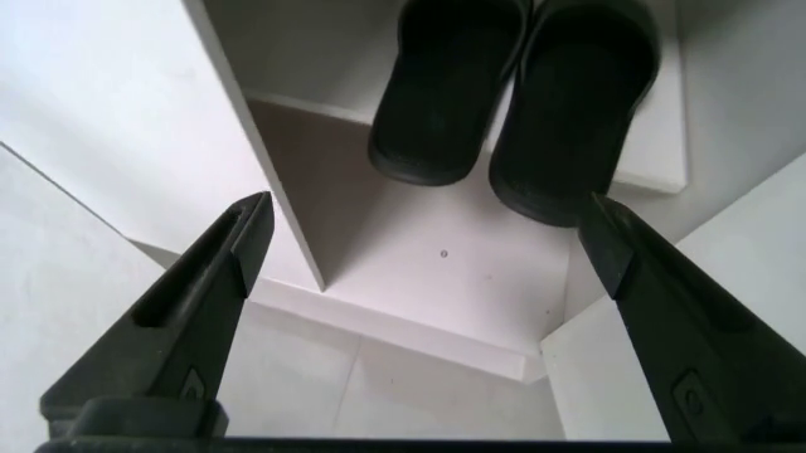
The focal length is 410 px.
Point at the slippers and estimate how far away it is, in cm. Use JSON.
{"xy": [447, 89], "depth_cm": 23.5}
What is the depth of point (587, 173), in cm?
21.3
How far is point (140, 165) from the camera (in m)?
0.271
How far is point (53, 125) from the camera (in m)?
0.258
